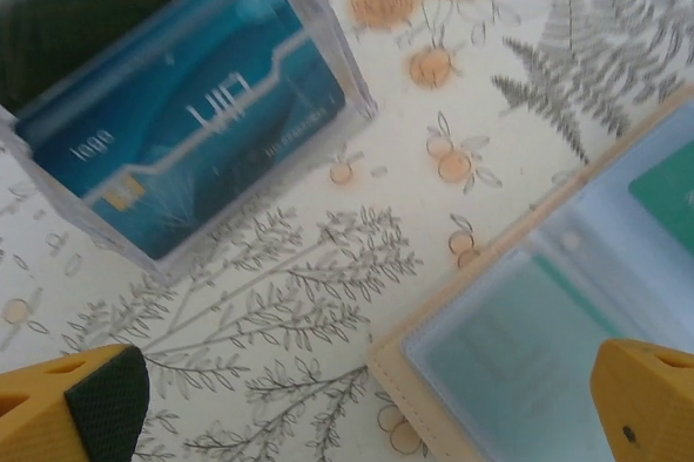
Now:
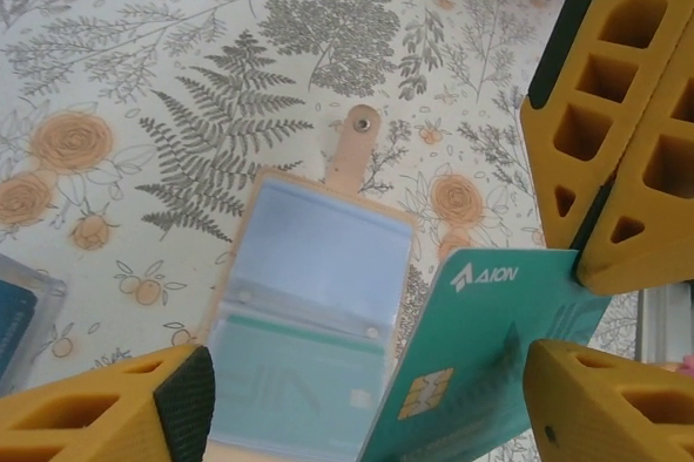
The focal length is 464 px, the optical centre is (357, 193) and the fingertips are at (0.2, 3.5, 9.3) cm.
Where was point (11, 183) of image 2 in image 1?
out of view
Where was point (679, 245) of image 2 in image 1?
out of view
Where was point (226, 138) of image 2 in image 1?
[651, 27]
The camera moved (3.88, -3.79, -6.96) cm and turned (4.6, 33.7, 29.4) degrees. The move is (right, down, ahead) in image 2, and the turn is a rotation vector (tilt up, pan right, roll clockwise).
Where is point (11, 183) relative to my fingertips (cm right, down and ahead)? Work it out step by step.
Match in image 1: out of view, so can't triangulate
Depth ≈ 23.9 cm
Right of the camera ≈ -18.1 cm
Down from the camera ≈ -0.5 cm
From the fingertips = (right, down, depth) - fingertips = (-18.1, -0.5, 23.9) - (0.2, 3.5, 9.3) = (-18.3, -4.0, 14.6) cm
Would closing now pinch that exact spot? no
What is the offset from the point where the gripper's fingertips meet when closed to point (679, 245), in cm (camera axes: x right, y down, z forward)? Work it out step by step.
Match in image 1: out of view, so can't triangulate
Depth ≈ 8.3 cm
Right of the camera = (x - centre x) × depth / focal length = (679 - 357) × 8.3 / 464 = 5.8 cm
Down from the camera = (y - centre y) × depth / focal length = (245 - 193) × 8.3 / 464 = 0.9 cm
From the fingertips = (right, down, depth) - fingertips = (5.8, 0.9, 8.3) - (0.2, 3.5, 9.3) = (5.6, -2.6, -1.0) cm
Would closing now pinch that exact spot? no
